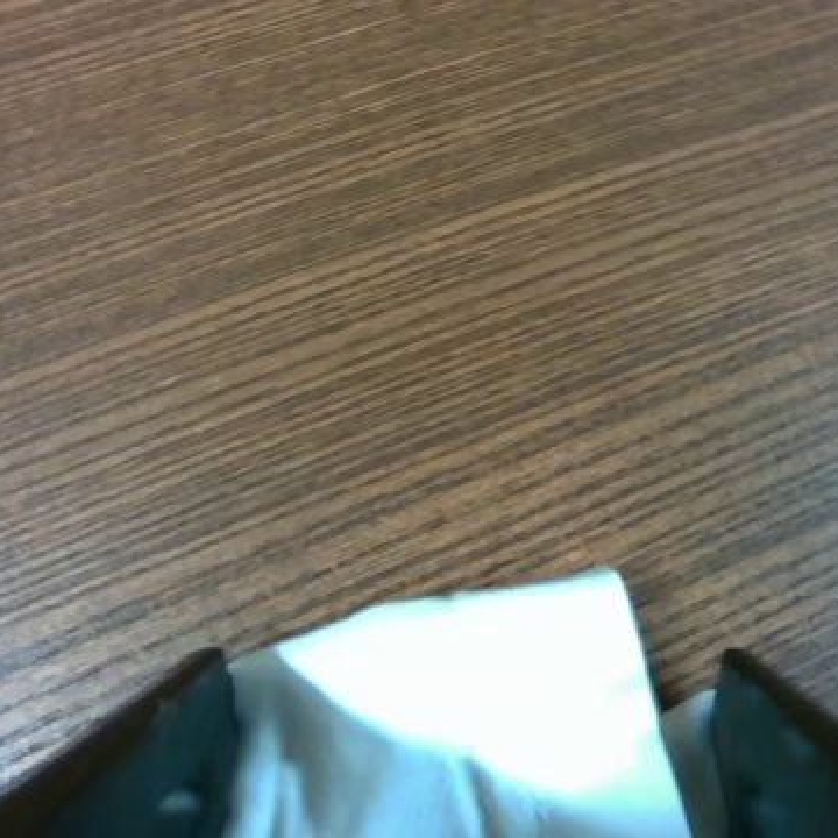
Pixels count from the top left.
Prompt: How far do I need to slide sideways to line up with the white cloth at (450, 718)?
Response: left 0.3 cm

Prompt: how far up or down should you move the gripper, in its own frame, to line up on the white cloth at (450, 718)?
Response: down 0.3 cm

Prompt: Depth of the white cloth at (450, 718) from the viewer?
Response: roughly 9.5 cm

